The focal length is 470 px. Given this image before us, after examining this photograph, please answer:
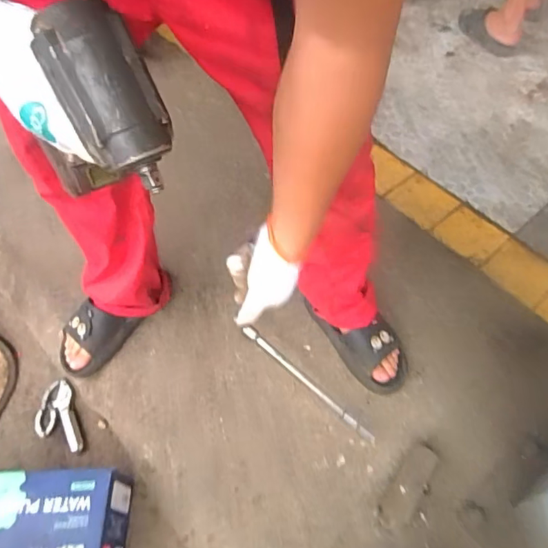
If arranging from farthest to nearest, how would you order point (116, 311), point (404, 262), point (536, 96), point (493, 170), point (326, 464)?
point (536, 96), point (493, 170), point (404, 262), point (116, 311), point (326, 464)

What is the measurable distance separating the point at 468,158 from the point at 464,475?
879 mm

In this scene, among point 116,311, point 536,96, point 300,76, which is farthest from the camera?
point 536,96

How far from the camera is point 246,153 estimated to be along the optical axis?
1.22m

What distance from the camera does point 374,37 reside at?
0.35 metres

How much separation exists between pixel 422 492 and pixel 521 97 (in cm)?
126.4

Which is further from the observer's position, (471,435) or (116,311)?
(116,311)

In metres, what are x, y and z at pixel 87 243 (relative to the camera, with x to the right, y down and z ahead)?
(-0.304, -0.047, 0.815)

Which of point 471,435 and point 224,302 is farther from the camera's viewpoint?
point 224,302

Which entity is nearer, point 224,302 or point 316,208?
point 316,208

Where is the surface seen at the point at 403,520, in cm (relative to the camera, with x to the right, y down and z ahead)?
(22.2, 41.9, 74.9)

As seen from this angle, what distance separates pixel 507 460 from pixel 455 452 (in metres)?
0.10

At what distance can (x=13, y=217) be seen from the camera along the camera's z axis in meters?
1.22

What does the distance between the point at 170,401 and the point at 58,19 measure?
2.307ft

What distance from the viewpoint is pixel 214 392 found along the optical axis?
91.3 centimetres

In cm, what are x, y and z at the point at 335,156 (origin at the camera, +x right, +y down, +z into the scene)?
(5.7, -10.3, 42.1)

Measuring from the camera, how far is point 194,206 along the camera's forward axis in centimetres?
116.7

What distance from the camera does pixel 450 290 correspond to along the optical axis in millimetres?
1026

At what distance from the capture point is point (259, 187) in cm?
120.1

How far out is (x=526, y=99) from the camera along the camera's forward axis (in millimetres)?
1439

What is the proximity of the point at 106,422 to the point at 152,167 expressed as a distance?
697 mm

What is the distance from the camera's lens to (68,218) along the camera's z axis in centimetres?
77.4

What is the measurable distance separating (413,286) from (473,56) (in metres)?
0.97
